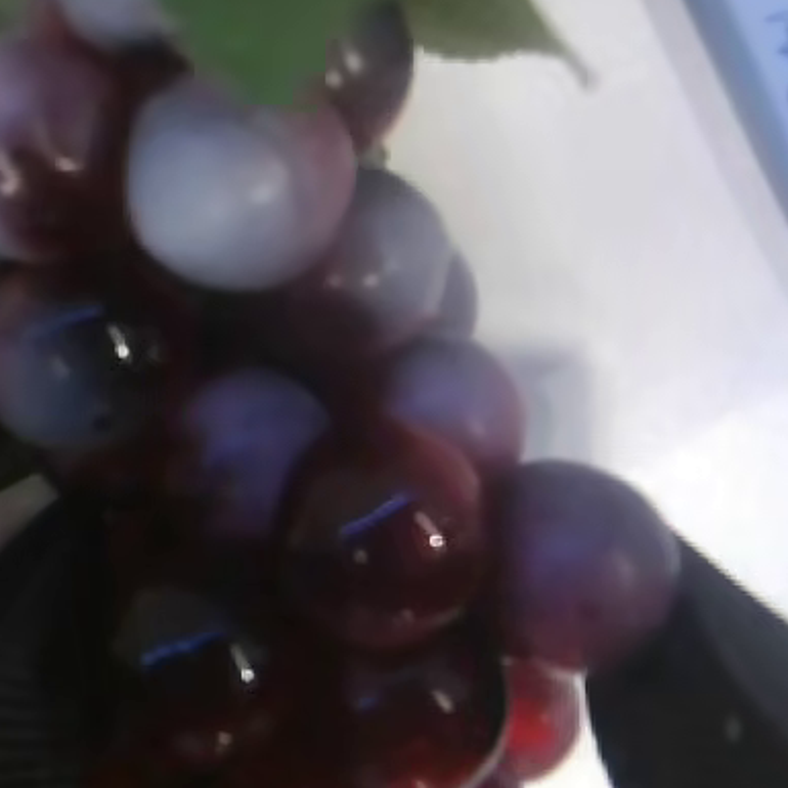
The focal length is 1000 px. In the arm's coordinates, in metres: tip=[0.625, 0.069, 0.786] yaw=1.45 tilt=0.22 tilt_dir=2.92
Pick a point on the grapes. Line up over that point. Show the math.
Grapes: pixel (287, 355)
Going straight down, the gripper lands at: (344, 565)
Error right in the image ≈ -0.007 m
Error up in the image ≈ 0.030 m
Image right, in the arm's axes = (cos(yaw), sin(yaw)) = (cos(1.45), sin(1.45)) = (0.121, 0.993)
Image up, in the arm's axes = (-sin(yaw), cos(yaw)) = (-0.993, 0.121)
Move = error right × image right + error up × image up = -0.007 × (0.121, 0.993) + 0.030 × (-0.993, 0.121) = (-0.031, -0.003) m
New position = tip + move = (0.625, 0.069) + (-0.031, -0.003) = (0.594, 0.066) m
Length of the move = √((-0.031)² + (-0.003)²) = 0.031 m
Lined up before the move (within 0.02 m)? 0.031 ≥ 0.02, so no
